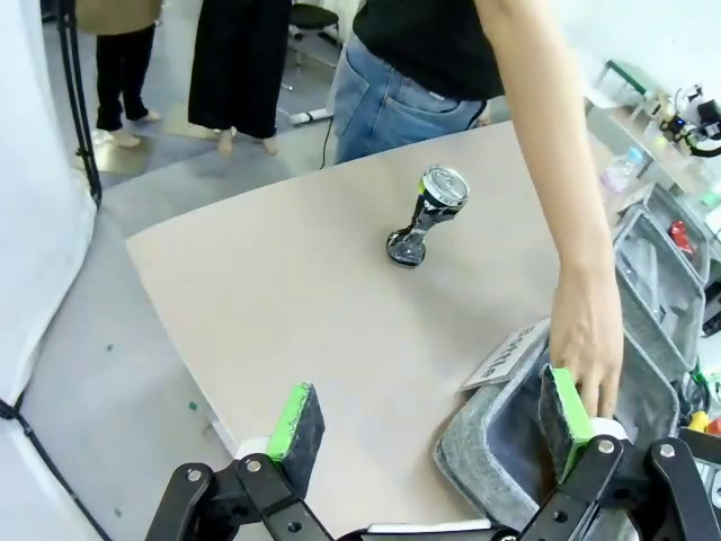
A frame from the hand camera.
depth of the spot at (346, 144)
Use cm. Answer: 80.3 cm
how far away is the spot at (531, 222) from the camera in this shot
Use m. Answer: 0.649 m
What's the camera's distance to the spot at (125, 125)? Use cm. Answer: 165.7 cm
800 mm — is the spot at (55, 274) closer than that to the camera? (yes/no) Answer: No
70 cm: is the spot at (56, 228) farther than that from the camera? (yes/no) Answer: Yes
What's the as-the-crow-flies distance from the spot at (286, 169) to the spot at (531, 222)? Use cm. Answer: 137.0 cm
